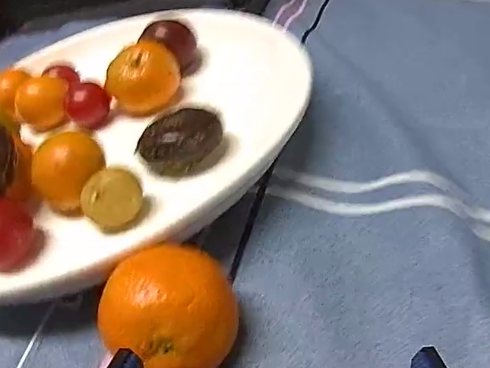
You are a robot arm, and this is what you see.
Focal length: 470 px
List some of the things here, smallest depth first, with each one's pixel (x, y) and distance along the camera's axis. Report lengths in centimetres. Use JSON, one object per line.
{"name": "orange fruit", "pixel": [62, 164], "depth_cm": 18.8}
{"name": "orange fruit", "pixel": [20, 189], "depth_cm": 20.0}
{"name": "dark brown wrinkled fruit", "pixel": [179, 142], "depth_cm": 20.4}
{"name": "orange fruit", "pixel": [144, 77], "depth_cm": 24.3}
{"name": "red cherry tomato", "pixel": [88, 104], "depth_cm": 24.7}
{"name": "orange fruit", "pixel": [39, 101], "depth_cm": 25.3}
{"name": "dark purple grape", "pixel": [176, 36], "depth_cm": 26.8}

